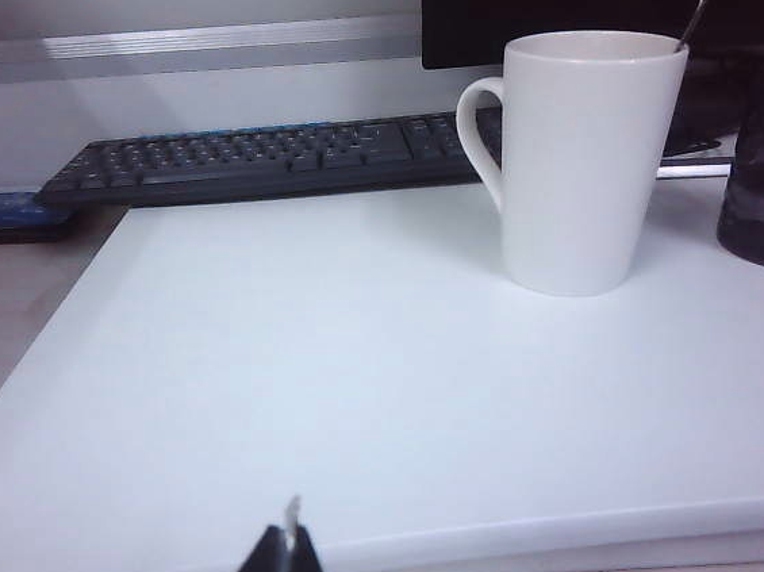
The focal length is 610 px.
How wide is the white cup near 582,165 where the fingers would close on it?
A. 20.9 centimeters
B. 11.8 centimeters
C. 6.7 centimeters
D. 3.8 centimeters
B. 11.8 centimeters
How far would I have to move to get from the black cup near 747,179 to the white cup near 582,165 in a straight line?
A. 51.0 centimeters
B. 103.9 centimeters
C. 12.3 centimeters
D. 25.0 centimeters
C. 12.3 centimeters
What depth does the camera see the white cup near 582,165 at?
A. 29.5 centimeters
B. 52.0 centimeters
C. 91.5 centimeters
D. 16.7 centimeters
A. 29.5 centimeters
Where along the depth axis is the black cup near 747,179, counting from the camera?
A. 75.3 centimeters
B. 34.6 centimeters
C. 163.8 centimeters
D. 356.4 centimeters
B. 34.6 centimeters
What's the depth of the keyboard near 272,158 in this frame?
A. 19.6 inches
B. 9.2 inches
A. 19.6 inches
